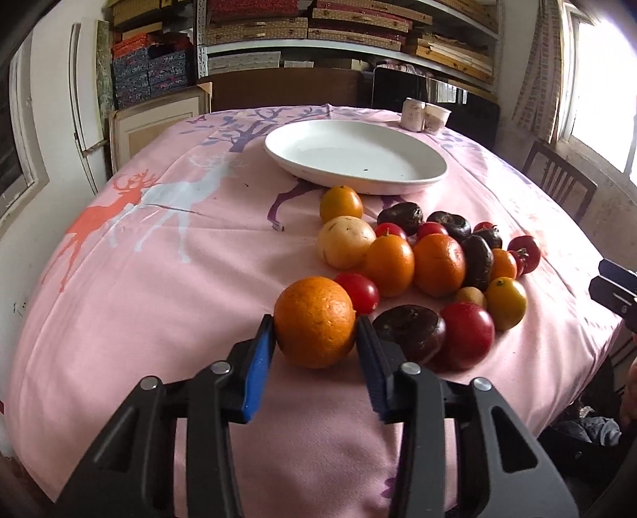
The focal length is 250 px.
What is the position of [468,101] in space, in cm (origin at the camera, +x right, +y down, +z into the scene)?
(96.2, -101.3, 105.8)

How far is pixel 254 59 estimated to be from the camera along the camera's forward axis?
0.945 m

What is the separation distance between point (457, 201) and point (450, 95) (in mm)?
1351

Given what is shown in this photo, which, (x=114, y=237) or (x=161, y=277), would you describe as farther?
(x=114, y=237)

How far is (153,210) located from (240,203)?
4.02 inches

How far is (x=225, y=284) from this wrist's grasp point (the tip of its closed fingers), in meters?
0.073

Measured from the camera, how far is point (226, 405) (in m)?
0.062

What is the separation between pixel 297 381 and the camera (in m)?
0.114

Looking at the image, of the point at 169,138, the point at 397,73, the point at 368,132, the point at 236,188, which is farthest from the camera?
the point at 397,73

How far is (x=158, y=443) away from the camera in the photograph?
0.045 meters

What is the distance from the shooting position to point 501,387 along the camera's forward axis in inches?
4.10

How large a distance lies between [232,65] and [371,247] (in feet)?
4.586

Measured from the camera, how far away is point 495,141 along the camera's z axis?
125.1 cm

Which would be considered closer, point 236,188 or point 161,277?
point 161,277

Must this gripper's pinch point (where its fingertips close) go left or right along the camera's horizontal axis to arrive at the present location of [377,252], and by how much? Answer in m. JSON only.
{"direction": "right", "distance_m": 0.039}

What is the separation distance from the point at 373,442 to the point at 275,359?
6.7 cm

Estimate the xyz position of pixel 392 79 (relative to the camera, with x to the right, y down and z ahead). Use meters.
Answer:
(0.415, -0.983, 0.994)

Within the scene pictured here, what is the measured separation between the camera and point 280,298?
4.47 inches

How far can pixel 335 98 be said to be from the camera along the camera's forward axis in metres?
1.111

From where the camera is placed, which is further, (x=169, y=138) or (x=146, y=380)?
(x=169, y=138)

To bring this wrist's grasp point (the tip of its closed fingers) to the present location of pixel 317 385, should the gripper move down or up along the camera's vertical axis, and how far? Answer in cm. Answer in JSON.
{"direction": "down", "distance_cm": 2.7}

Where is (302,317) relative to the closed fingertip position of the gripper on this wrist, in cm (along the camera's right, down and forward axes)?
(-0.5, -1.1, -2.8)

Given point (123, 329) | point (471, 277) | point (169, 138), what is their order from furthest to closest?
point (169, 138)
point (471, 277)
point (123, 329)

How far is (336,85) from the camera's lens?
3.501ft

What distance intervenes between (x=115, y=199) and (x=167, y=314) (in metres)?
0.228

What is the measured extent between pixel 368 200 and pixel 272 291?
15.1cm

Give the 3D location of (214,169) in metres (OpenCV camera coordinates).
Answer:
(-0.138, -0.129, 0.301)
